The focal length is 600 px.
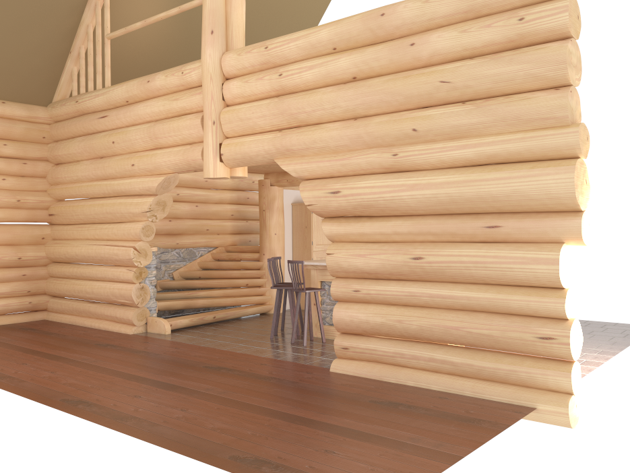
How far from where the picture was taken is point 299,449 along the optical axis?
4.88 meters

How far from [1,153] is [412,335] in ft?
29.9

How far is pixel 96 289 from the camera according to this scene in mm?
11181

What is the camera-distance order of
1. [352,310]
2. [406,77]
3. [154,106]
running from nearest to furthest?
[406,77] < [352,310] < [154,106]

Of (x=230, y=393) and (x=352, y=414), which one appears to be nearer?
(x=352, y=414)

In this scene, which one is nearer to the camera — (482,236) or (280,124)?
(482,236)

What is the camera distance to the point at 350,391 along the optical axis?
6.61 meters

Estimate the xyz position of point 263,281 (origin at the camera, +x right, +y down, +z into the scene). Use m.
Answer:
(-1.12, 0.97, 12.95)

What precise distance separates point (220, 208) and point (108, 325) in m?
3.85

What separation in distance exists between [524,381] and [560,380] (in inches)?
14.7

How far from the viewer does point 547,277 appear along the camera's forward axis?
19.3 feet

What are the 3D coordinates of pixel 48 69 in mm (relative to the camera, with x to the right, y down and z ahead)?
(-5286, -3326, 11934)

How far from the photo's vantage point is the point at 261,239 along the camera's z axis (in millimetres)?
13064

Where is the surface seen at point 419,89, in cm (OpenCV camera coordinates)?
(119, -168, 679)

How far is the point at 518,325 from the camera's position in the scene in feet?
19.9

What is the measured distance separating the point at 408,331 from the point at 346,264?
3.79 feet

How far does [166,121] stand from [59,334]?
4214 mm

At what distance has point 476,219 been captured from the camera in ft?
21.3

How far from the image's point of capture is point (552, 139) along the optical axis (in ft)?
19.3

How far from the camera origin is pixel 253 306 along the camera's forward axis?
12654 mm

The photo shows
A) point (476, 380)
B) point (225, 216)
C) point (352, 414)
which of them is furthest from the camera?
point (225, 216)

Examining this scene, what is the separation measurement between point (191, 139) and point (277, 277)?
280 centimetres

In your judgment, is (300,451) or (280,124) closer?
(300,451)
